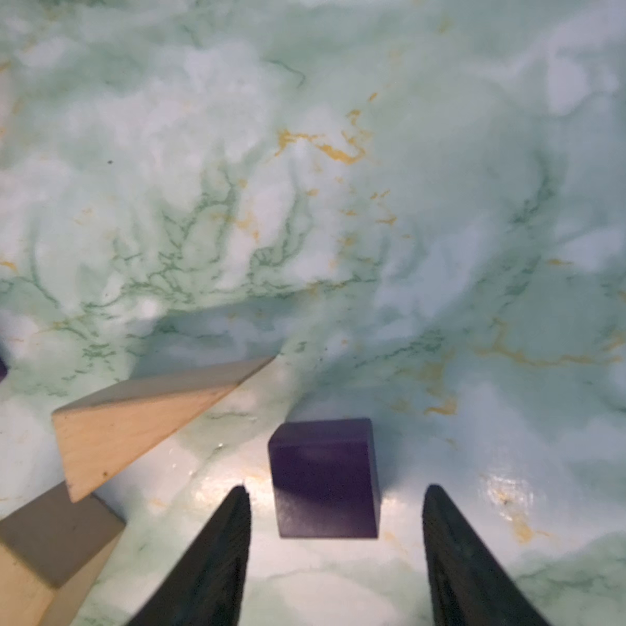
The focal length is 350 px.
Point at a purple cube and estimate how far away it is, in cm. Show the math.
Pixel: (323, 461)
Edges: (273, 484), (376, 477)
Size in pixels = sqrt((376 - 273)^2 + (484 - 477)^2) = 103 px
True size ≈ 3.0 cm
Distance from the camera = focal length * true size / size in pixels = 350 * 3.0 / 103 = 10.2 cm
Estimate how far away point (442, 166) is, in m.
0.104
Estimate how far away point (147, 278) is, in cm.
12.4
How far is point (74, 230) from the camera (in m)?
0.128
